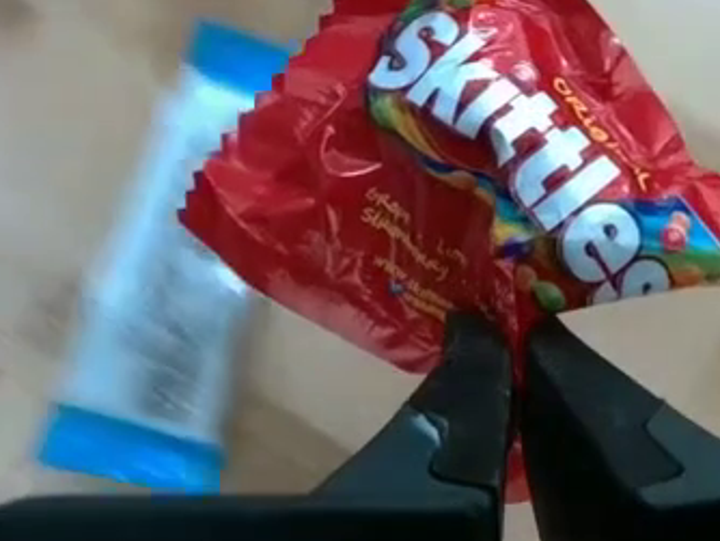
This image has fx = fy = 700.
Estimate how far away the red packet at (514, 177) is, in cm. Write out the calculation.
Real size ≈ 5.9 cm
Endpoints: (335, 332), (639, 70)
Size in the image = √((639 − 335)² + (332 − 70)²) = 401 px
Depth = focal length × real size ÷ size in the image = 700 × 5.9 ÷ 401 = 10.3 cm
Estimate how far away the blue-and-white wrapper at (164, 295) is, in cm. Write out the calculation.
Real size ≈ 9.4 cm
Endpoints: (125, 482), (222, 24)
Size in the image = √((222 − 125)² + (482 − 24)²) = 468 px
Depth = focal length × real size ÷ size in the image = 700 × 9.4 ÷ 468 = 14.1 cm
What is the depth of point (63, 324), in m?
0.15
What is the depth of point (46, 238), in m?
0.15
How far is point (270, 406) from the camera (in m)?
0.15
